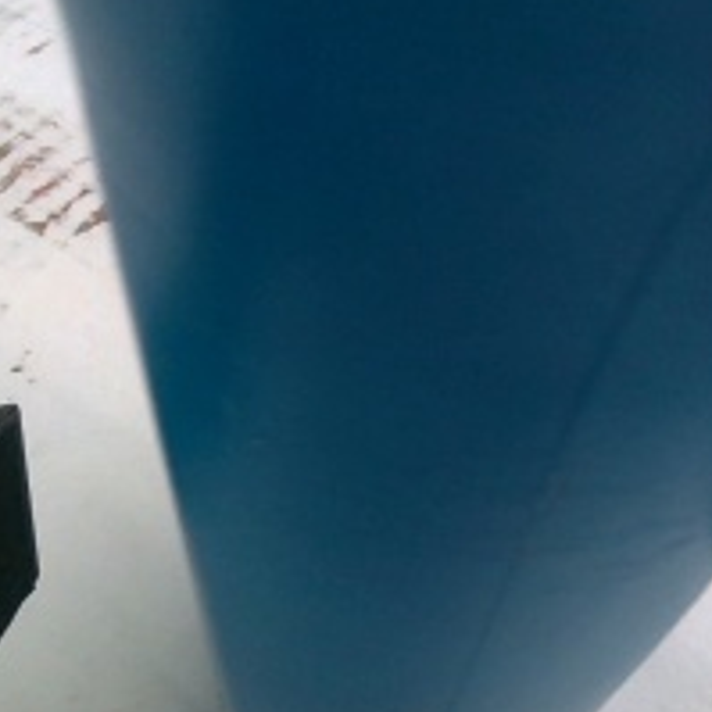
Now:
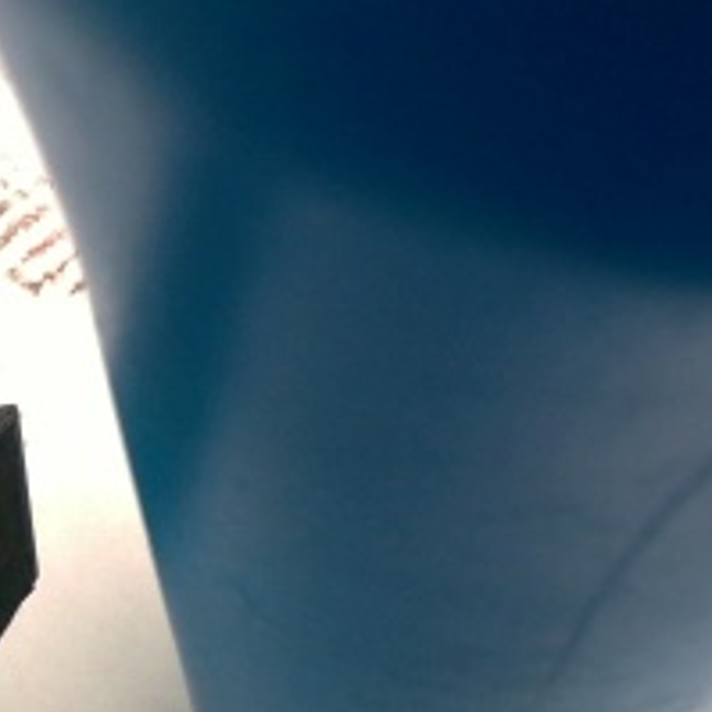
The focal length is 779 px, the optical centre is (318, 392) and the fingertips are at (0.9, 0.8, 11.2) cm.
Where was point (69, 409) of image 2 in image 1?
[74, 341]
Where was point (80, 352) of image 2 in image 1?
[88, 293]
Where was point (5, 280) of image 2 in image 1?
[9, 221]
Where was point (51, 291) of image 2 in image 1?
[56, 231]
